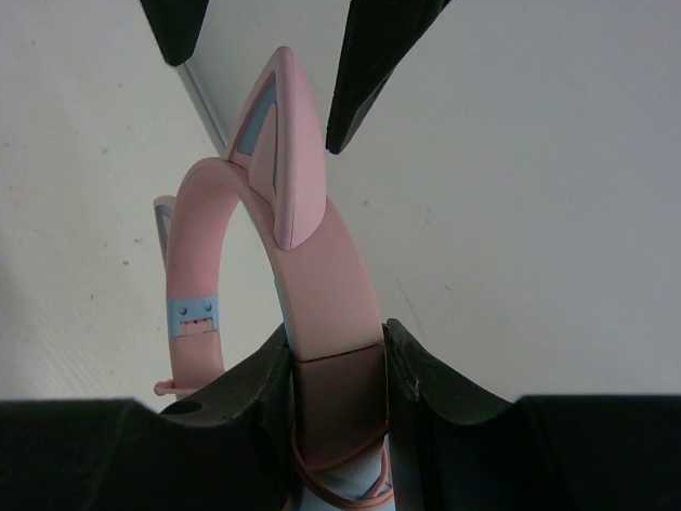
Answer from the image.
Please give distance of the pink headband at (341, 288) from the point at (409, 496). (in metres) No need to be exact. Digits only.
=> 0.06
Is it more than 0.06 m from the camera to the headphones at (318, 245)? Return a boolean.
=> True
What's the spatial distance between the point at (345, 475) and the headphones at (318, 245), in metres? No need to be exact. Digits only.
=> 0.06
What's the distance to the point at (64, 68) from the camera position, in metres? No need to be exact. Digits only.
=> 0.38
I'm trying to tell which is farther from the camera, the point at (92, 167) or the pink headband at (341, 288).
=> point at (92, 167)
